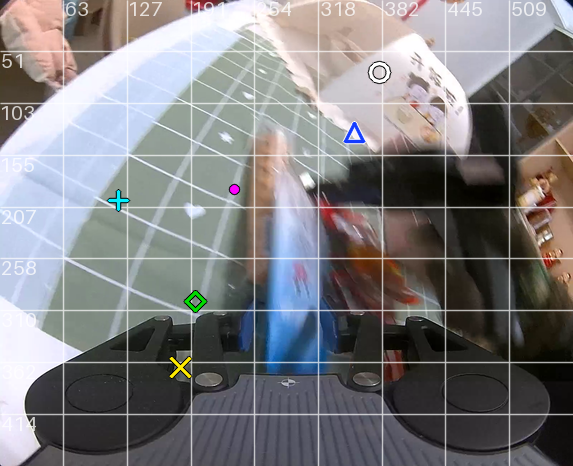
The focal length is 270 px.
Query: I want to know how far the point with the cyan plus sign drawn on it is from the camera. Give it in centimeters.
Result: 16.0
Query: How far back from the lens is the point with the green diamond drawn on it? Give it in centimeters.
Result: 16.4
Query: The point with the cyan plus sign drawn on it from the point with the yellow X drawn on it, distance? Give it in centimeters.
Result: 11.9
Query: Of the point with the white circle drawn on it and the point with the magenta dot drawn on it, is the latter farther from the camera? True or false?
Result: False
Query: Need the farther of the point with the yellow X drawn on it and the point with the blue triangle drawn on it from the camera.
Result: point with the blue triangle drawn on it
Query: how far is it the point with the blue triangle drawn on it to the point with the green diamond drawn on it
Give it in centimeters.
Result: 38.3
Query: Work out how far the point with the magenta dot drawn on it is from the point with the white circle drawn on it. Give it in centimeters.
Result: 36.4
